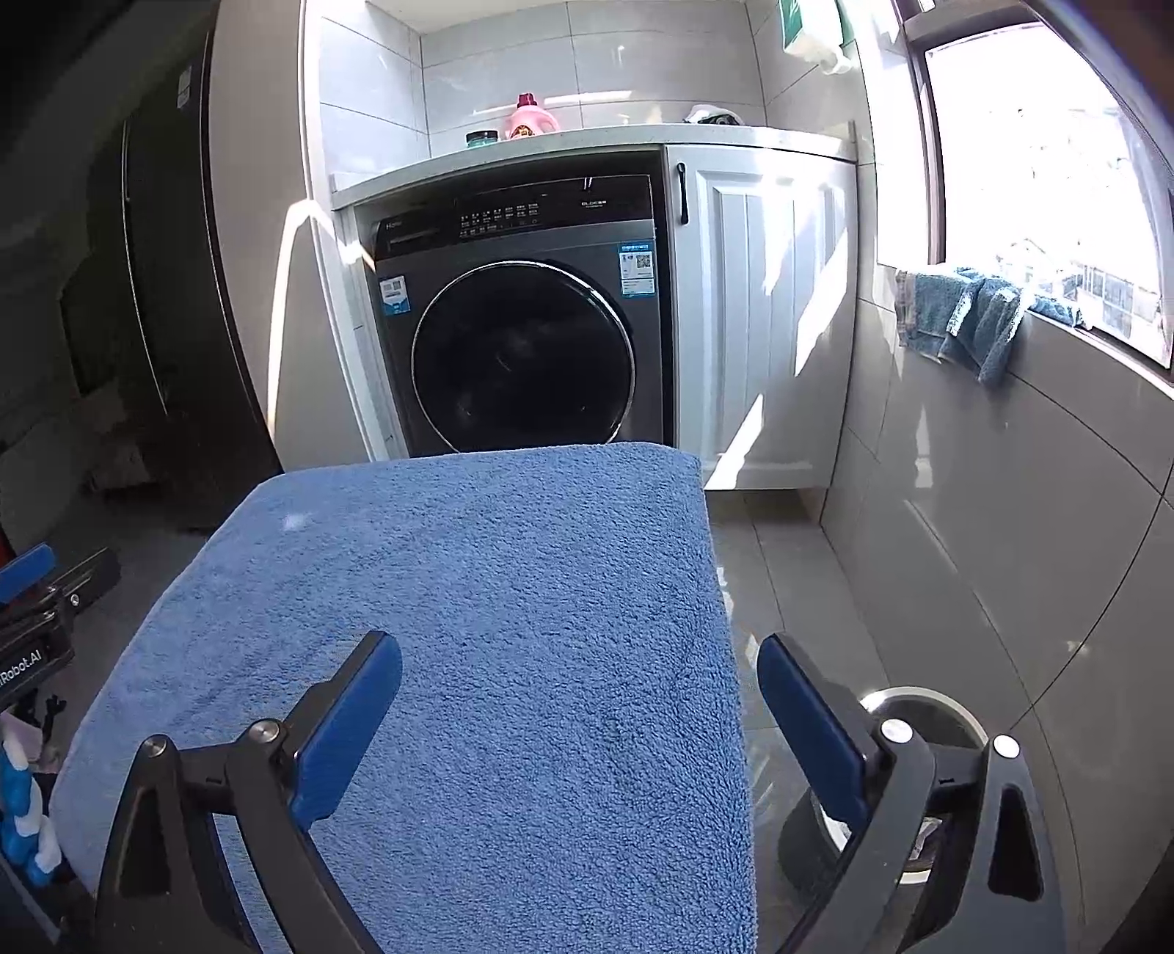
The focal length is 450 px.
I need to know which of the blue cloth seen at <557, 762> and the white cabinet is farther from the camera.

the white cabinet

